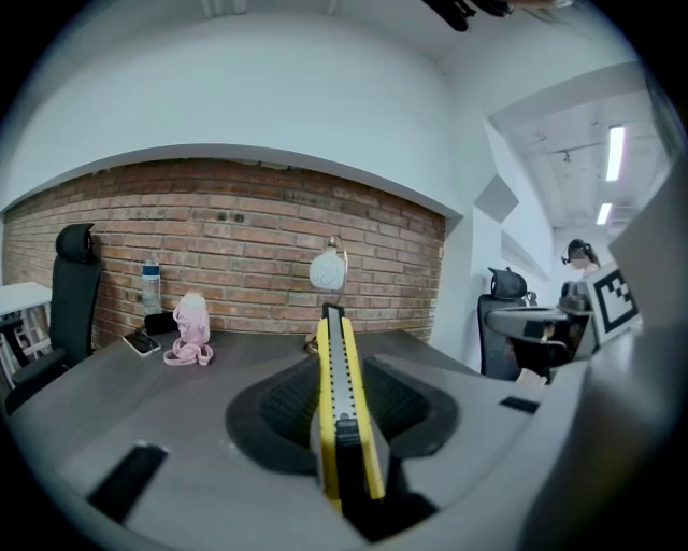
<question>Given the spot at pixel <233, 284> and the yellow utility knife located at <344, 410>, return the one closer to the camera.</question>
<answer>The yellow utility knife located at <344, 410>.</answer>
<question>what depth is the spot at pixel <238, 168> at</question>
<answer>Roughly 50.3 centimeters.</answer>
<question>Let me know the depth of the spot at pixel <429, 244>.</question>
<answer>Roughly 83.9 centimeters.</answer>
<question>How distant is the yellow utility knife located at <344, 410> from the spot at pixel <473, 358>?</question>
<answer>Roughly 116.5 centimeters.</answer>
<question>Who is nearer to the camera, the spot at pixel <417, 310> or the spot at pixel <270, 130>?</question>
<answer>The spot at pixel <270, 130>.</answer>
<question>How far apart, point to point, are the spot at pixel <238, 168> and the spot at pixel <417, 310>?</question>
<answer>Roughly 108.9 centimeters.</answer>
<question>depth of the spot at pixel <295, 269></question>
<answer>Roughly 61.8 centimeters.</answer>
